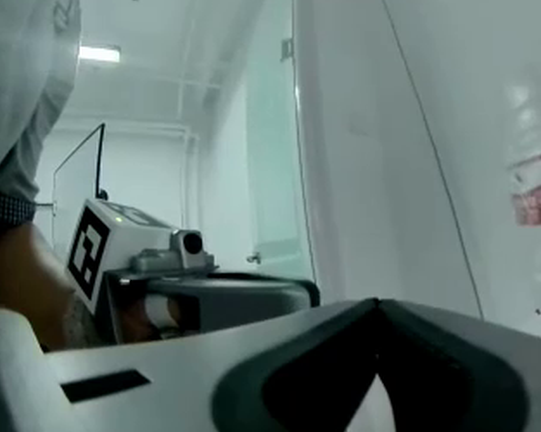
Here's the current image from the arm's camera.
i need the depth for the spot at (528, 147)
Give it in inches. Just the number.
9.3
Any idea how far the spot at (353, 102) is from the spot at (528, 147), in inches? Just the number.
26.3
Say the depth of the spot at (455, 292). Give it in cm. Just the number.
59.3
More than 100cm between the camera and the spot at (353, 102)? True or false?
false
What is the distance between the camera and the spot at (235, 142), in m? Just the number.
2.744
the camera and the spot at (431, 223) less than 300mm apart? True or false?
false
